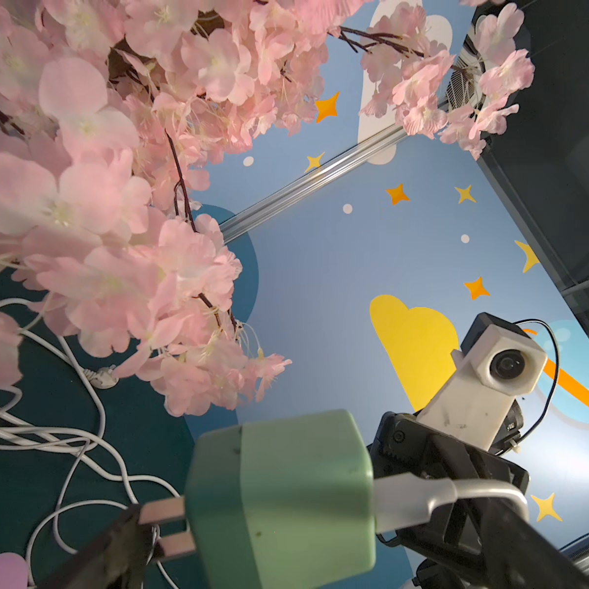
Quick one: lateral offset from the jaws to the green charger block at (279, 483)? 1.0 centimeters left, more or less.
